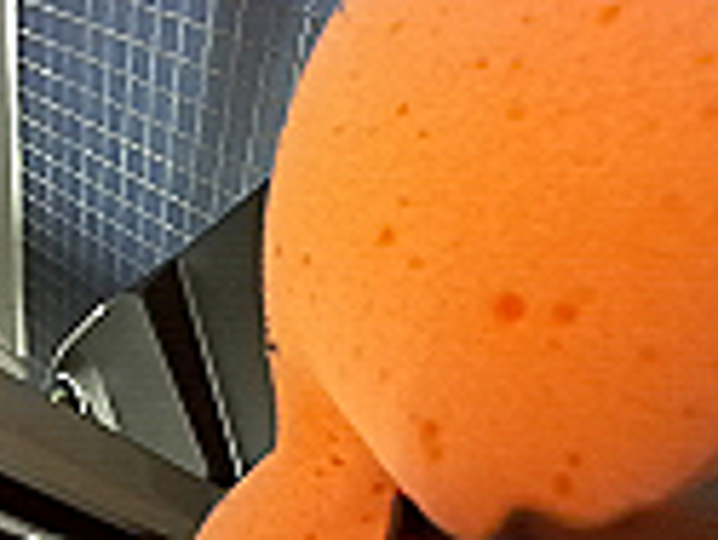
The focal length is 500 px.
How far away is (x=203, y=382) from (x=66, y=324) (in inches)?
30.97

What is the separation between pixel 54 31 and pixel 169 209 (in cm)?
36.8

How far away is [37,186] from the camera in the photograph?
100.5 cm

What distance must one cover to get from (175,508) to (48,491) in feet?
0.186

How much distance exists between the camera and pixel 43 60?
0.889 m

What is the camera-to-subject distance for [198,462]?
0.444 meters

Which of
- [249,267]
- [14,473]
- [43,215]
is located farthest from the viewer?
[43,215]

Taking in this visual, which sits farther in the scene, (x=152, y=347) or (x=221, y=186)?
(x=221, y=186)

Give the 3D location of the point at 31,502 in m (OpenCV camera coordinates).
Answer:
(-0.150, 0.107, 0.230)

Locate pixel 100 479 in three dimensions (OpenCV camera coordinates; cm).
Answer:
(-12.1, 9.8, 23.4)

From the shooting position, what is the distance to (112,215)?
90.1 cm

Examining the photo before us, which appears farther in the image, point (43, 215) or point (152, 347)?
point (43, 215)

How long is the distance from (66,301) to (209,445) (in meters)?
0.783

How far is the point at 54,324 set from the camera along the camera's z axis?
1114mm

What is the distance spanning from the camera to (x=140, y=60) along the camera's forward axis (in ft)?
2.502

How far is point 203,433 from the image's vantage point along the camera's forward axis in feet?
1.483

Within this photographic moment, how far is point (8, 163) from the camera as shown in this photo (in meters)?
1.014
